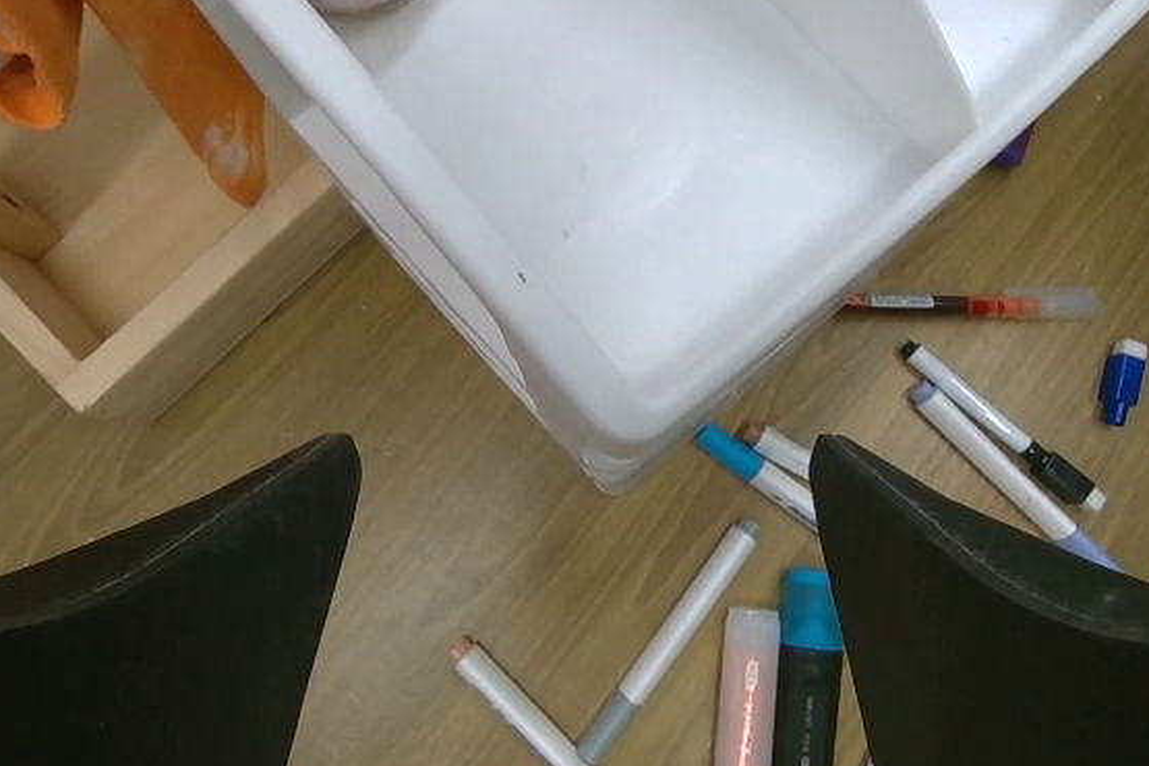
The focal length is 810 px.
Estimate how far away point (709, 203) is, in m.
0.180
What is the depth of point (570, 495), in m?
0.366
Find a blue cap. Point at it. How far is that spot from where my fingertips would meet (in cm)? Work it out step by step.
Where the fingertips would meet: at (581, 453), depth ≈ 14.9 cm
Blue cap: at (810, 622), depth ≈ 34.6 cm
Ahead = object depth - fingertip depth = 34.6 - 14.9 = 19.7 cm
Right of the fingertips ≈ 9.0 cm
Down from the fingertips ≈ 9.7 cm
Distance = √(ahead² + right² + down²) = √(19.7² + 9.0² + 9.7²) = 23.7 cm
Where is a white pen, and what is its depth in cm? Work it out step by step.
Location: (738, 547)
Edges: (584, 760), (754, 523)
Apparent span = √((754 - 584)² + (760 - 523)²) = 292 px
Real span ≈ 12.3 cm
Depth = focal length · real span / apparent span = 810 · 12.3 / 292 = 34.1 cm
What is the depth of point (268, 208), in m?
0.331
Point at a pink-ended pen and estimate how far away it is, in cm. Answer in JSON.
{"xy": [508, 692], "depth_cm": 34.3}
